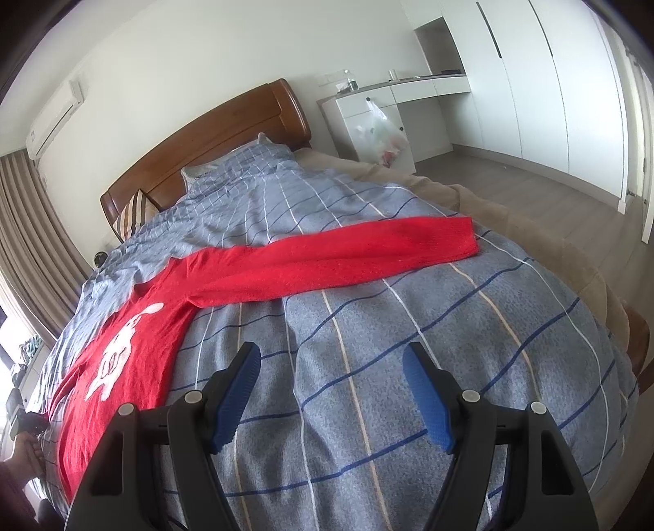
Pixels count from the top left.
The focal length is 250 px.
Out of the red knit sweater at 135,347 and the spot at pixel 271,105, which is closer in? the red knit sweater at 135,347
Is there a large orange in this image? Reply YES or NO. NO
What's the depth to the white desk? Roughly is fine. roughly 1319 millimeters
